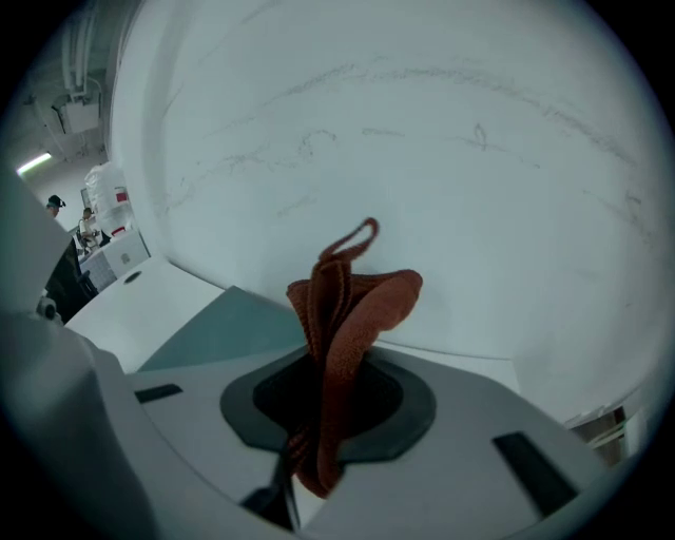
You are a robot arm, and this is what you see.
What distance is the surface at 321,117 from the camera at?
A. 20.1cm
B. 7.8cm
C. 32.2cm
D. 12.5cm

B.

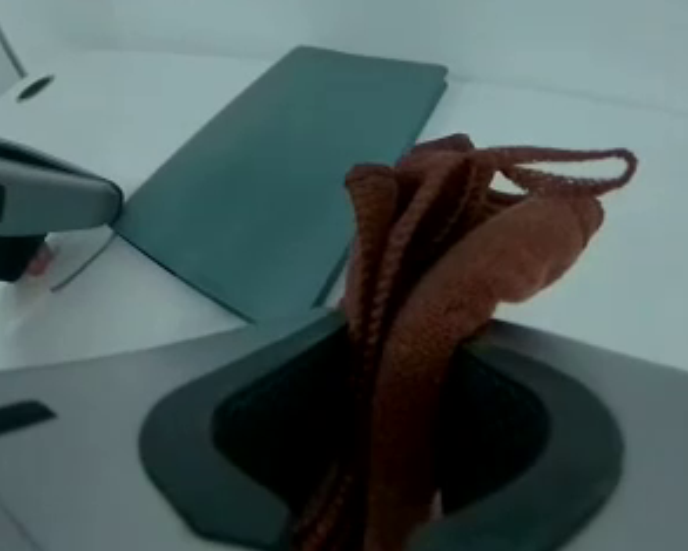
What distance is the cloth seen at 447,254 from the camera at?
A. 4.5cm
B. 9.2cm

B.

